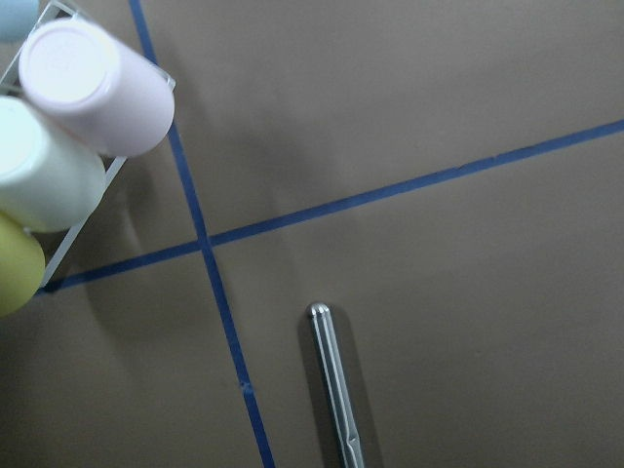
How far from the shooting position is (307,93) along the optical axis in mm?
402

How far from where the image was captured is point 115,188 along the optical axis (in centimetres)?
40.8

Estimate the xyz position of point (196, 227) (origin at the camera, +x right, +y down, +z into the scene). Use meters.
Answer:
(-0.104, -0.008, 0.406)

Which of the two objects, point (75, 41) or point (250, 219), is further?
point (250, 219)

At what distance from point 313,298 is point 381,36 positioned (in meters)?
0.239

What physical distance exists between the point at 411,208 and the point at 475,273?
8.0cm

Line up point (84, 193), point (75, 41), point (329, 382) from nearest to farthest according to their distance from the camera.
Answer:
point (75, 41), point (84, 193), point (329, 382)

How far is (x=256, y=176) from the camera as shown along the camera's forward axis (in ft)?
1.326

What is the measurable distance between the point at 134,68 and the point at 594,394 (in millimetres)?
444

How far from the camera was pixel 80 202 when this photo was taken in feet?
1.023

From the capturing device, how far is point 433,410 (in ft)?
1.311

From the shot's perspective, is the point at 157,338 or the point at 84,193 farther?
the point at 157,338

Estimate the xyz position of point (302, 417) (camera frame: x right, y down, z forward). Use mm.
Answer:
(-9, 161, 403)

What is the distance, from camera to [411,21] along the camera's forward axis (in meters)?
0.398

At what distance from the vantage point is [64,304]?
410 millimetres

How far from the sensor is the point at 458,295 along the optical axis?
399 millimetres

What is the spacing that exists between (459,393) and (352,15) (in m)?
0.346

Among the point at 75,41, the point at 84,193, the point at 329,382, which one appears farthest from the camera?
the point at 329,382

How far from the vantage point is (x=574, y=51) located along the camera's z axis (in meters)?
0.394

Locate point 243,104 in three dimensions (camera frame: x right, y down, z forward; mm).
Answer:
(-62, -117, 404)

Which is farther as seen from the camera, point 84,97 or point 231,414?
point 231,414

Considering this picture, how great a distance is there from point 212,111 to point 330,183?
123 millimetres

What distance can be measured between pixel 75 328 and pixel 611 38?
1.772ft
